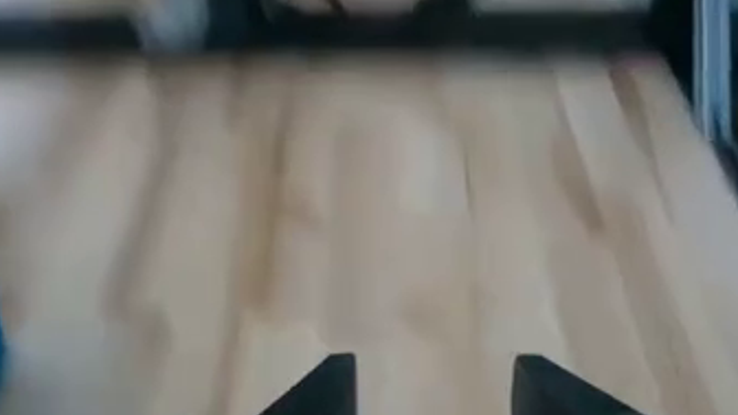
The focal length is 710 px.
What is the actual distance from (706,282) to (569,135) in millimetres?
157

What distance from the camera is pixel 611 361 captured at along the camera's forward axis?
1.237ft

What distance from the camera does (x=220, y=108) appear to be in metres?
0.559

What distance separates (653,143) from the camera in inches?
20.54

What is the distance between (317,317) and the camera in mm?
404

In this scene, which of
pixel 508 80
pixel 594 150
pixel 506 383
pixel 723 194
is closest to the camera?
pixel 506 383

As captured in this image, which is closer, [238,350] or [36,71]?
[238,350]

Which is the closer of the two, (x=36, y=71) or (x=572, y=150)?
(x=572, y=150)

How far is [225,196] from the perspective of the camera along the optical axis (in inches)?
19.00

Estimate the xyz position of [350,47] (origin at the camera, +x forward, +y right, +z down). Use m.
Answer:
(0.610, -0.016, -0.134)

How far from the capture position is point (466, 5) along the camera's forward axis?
63.1 cm

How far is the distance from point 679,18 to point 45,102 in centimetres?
51.2

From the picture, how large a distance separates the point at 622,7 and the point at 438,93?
7.35 inches

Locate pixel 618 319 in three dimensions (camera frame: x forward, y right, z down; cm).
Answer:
(39.9, 14.2, 6.4)

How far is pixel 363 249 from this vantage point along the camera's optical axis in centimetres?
44.3

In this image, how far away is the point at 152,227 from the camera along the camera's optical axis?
0.461 metres

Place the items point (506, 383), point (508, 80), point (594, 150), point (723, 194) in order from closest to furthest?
point (506, 383)
point (723, 194)
point (594, 150)
point (508, 80)

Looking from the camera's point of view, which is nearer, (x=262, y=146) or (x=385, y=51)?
(x=262, y=146)

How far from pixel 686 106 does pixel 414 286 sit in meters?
0.288

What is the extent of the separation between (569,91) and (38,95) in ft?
1.393

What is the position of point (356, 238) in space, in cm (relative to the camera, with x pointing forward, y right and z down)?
(45.2, -0.8, 2.0)

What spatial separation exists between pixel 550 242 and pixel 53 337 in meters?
0.300

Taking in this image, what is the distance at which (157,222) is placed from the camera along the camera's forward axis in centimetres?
46.5
